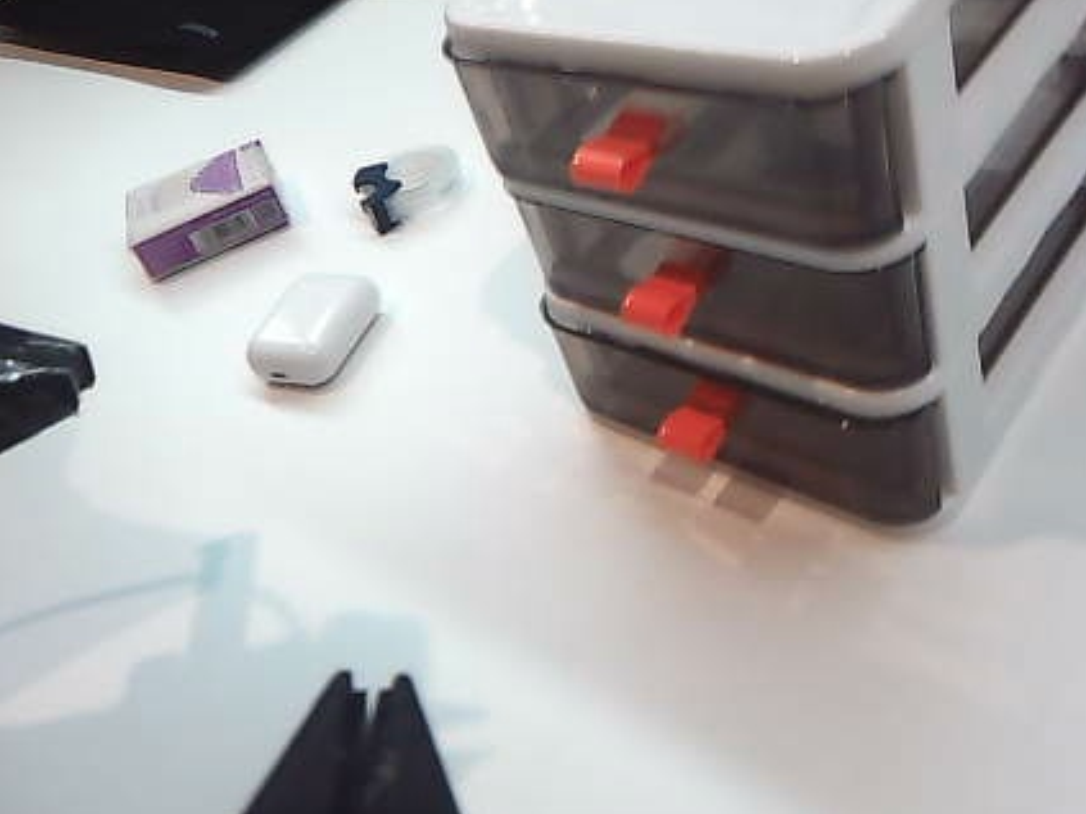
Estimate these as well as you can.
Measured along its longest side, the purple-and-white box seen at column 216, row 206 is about 75 millimeters.
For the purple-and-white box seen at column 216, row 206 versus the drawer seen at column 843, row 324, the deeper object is the purple-and-white box.
